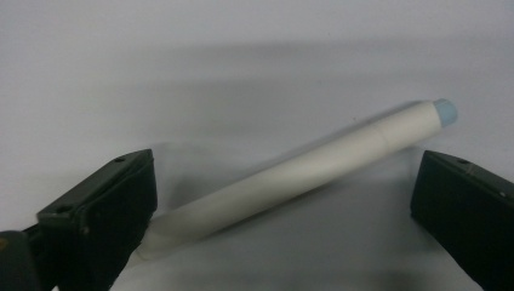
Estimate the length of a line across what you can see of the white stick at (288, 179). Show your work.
Real span ≈ 1.2 cm
Edge pixels: (282, 164), (296, 195)
Span in pixels = √((296 - 282)² + (195 - 164)²) = 34 px
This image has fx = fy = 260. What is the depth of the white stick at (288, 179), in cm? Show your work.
Distance from the camera = focal length × real span / span in pixels = 260 × 1.2 / 34 = 9.2 cm
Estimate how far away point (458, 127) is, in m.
0.10
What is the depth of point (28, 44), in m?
0.12
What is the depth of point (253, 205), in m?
0.09
